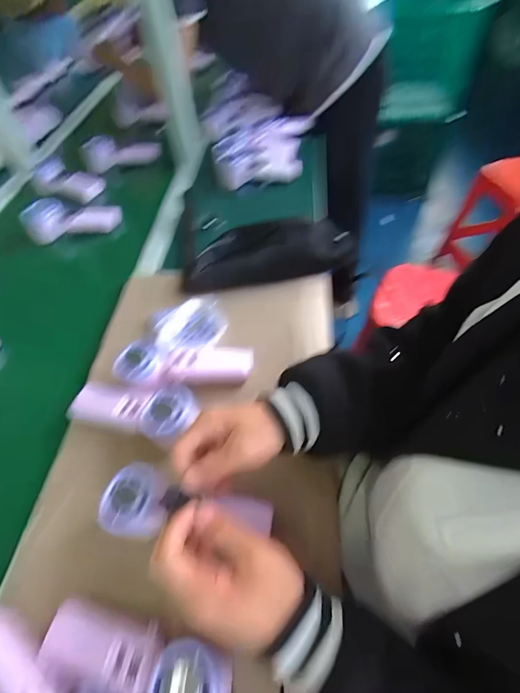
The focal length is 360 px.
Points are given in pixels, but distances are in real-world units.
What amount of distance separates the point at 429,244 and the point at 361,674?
2269mm

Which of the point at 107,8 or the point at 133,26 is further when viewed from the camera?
the point at 107,8

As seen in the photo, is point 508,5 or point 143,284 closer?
point 143,284

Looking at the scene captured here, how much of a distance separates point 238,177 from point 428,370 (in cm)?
64.6

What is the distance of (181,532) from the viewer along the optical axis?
0.275 meters

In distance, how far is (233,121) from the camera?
3.021 feet

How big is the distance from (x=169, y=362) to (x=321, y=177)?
973 mm

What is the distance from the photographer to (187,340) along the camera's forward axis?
51.0 cm

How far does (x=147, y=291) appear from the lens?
569 mm

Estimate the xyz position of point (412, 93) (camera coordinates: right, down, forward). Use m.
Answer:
(0.634, -1.048, 1.474)

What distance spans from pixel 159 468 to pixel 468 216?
5.370 feet

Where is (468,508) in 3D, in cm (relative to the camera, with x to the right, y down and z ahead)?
(14.1, 10.9, 24.0)

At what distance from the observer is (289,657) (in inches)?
9.65

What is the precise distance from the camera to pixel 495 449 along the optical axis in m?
0.232

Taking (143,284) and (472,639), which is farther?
(143,284)

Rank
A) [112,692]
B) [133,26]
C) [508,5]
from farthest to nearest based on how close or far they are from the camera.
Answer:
[508,5]
[133,26]
[112,692]

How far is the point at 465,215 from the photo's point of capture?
1.509 meters

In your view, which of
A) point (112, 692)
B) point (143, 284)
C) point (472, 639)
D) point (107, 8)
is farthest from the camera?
point (107, 8)

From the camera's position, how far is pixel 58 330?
0.788 m

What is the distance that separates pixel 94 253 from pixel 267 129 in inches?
20.39

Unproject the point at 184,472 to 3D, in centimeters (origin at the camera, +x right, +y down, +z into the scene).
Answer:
(-6.8, 11.3, 31.8)

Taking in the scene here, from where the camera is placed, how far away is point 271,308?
640 millimetres

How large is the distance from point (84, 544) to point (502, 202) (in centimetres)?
179.9
